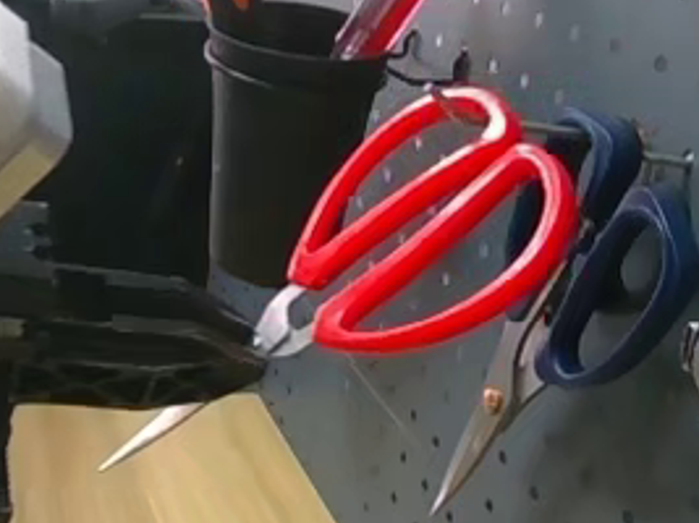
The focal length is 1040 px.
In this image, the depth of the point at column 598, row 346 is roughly 0.341m.
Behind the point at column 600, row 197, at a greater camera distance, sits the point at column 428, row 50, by 0.152m.
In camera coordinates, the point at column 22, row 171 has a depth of 0.228m.
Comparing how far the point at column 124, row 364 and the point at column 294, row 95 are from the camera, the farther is the point at column 294, row 95.
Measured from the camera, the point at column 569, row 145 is 0.336m away.
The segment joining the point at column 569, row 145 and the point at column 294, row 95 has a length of 0.134m.
